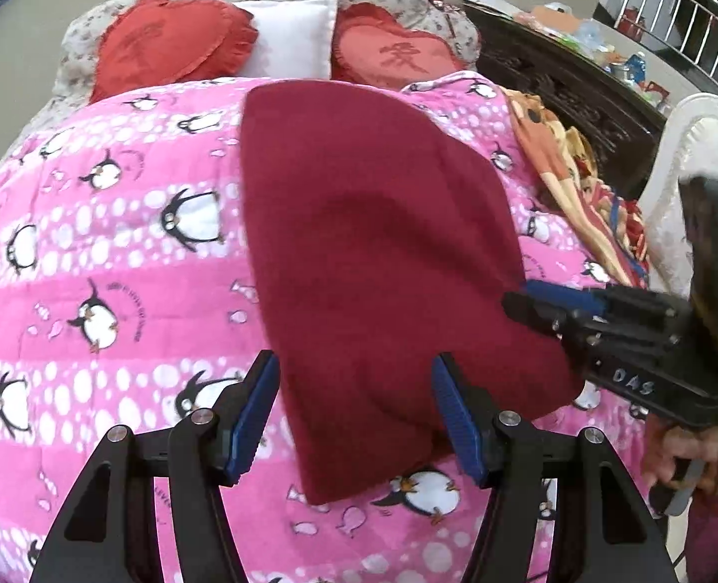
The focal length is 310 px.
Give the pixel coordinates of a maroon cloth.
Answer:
(373, 238)

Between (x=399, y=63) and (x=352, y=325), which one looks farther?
(x=399, y=63)

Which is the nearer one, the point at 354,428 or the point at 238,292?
the point at 354,428

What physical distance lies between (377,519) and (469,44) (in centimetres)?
120.3

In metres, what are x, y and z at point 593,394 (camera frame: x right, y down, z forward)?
(0.217, 0.096, 0.212)

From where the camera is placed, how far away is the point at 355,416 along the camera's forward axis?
0.149 m

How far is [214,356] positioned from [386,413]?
112 millimetres

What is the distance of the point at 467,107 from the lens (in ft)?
1.375

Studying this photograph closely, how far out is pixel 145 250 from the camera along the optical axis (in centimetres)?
19.2

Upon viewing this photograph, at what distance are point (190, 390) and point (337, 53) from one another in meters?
0.811

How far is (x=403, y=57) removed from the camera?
0.620 meters

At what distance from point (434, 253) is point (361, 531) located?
0.560 feet

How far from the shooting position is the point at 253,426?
3.24 inches

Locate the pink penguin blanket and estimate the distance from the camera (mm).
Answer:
[110, 267], 181 mm

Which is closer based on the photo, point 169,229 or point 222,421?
point 222,421

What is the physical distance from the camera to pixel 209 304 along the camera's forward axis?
0.193m

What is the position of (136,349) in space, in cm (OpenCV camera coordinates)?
(-15.2, 4.1, 16.7)

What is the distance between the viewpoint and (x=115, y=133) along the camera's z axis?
0.210 meters

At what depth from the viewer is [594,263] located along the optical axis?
13.04 inches
